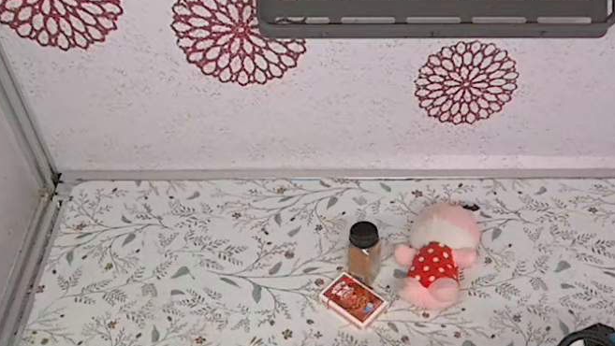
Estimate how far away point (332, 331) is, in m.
1.035
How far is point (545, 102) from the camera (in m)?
1.180
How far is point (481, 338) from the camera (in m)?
1.029
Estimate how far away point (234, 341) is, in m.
1.021
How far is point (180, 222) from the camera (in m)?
1.169
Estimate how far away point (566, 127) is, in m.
1.220
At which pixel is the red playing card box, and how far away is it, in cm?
(359, 304), 104.6 cm
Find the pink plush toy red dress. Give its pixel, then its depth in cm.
(445, 238), 106.6 cm
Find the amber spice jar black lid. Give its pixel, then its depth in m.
(363, 246), 1.026 m
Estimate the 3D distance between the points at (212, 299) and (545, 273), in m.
0.525
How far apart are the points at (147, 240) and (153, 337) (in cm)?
18.9
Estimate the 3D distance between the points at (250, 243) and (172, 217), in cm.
14.9
